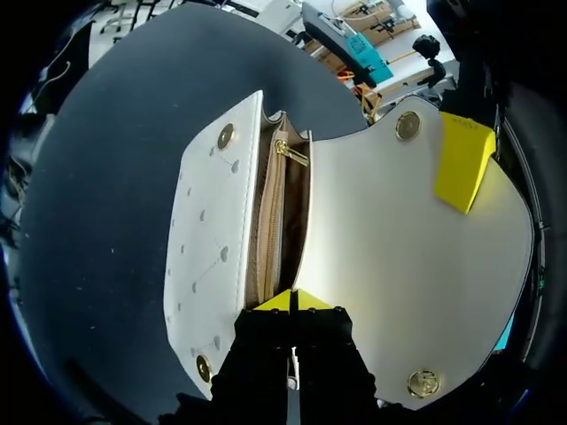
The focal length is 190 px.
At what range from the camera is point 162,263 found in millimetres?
146

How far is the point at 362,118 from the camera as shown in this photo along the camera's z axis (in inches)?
21.80

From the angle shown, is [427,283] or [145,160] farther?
[145,160]

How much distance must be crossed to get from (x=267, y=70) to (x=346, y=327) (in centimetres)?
41.9

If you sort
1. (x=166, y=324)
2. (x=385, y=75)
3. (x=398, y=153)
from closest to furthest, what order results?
(x=398, y=153), (x=166, y=324), (x=385, y=75)

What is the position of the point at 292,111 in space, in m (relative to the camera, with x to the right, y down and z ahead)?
(-0.002, -0.204, 0.310)

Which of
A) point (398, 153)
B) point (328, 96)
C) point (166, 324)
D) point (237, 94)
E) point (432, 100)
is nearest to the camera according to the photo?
point (398, 153)

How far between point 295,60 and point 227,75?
10.26 inches

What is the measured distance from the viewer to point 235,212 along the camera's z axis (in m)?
0.095

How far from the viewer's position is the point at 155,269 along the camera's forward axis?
0.460 ft

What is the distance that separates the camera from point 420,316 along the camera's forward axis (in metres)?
0.074

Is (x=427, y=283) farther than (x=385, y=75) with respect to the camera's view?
No

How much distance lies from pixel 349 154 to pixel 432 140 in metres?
0.064

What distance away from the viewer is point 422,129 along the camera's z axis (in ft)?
0.256

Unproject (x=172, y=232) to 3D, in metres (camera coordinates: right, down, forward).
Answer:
(-0.113, 0.012, 0.148)

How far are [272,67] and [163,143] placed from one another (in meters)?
0.294

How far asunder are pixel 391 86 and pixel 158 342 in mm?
3779

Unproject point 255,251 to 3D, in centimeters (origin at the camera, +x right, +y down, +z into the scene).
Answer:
(-2.0, 1.6, 9.6)

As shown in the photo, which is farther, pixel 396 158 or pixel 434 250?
pixel 396 158

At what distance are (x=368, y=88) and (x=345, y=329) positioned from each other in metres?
3.708

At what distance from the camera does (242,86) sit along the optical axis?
24.3 centimetres

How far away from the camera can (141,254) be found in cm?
13.3

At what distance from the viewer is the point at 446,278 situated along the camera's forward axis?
6.8 centimetres
